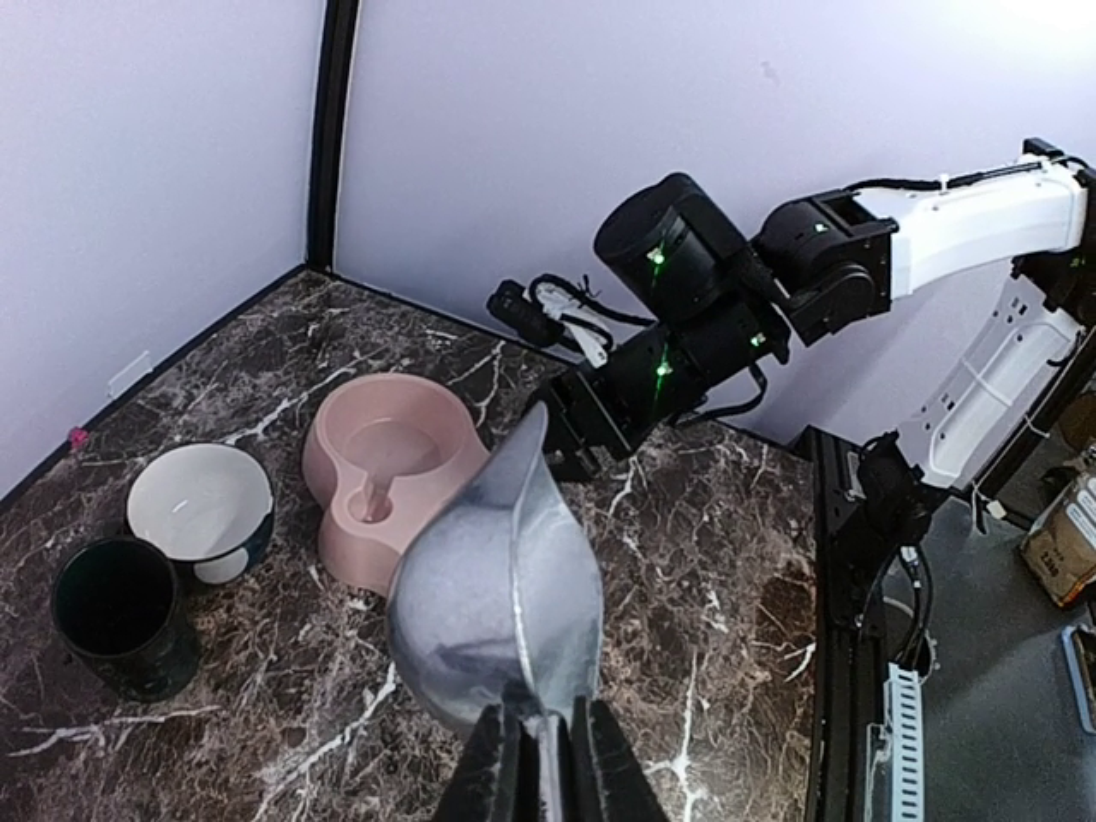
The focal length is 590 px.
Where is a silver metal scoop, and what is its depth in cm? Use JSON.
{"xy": [497, 586], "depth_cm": 9.9}
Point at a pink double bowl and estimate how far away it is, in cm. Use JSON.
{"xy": [394, 446], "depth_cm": 53.2}
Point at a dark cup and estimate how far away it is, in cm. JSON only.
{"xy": [120, 617], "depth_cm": 32.2}
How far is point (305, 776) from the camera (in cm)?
30.7
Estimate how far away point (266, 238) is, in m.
0.680
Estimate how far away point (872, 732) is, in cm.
39.9
